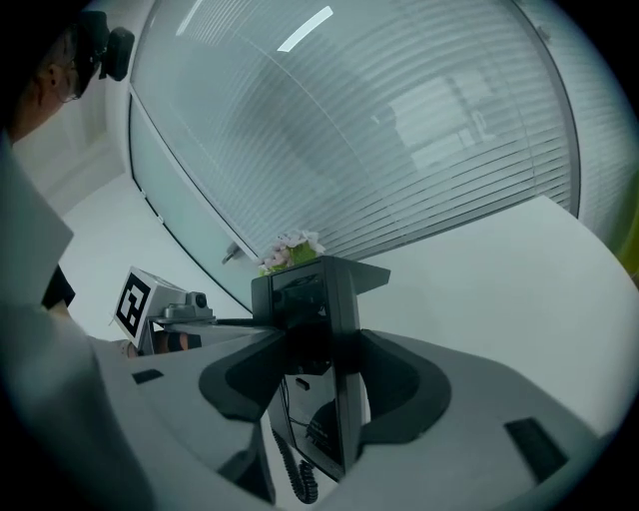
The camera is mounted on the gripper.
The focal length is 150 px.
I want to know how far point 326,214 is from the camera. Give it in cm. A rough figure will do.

42cm

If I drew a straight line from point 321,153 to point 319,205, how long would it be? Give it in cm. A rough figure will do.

14cm

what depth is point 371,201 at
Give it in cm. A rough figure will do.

35cm

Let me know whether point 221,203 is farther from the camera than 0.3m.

Yep

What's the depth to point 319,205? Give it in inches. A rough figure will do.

16in

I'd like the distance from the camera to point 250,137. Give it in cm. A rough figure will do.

33cm

